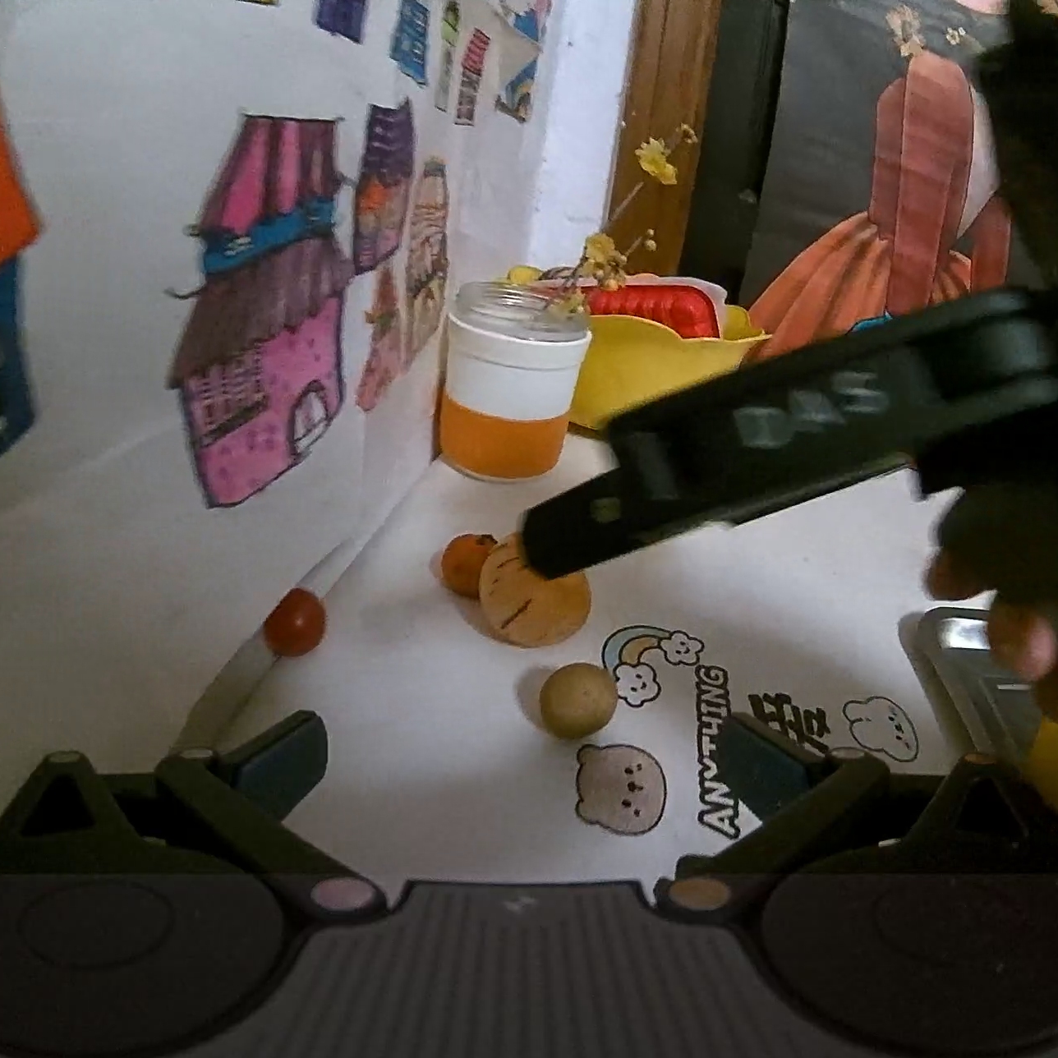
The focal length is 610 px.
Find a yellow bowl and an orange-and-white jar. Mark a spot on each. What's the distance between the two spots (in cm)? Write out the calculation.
Yellow bowl: pixel (637, 361), depth: about 37.5 cm
Orange-and-white jar: pixel (517, 350), depth: about 31.0 cm
Offset across the image: about 7.9 cm
Depth offset = 37.5 - 31.0 = 6.5 cm
Straight-line distance = sqrt(offset across the image^2 + depth offset^2) = sqrt(7.9^2 + 6.5^2) = 10.2 cm
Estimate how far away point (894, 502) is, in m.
0.44
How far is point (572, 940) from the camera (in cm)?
4.9
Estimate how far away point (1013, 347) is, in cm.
6.5
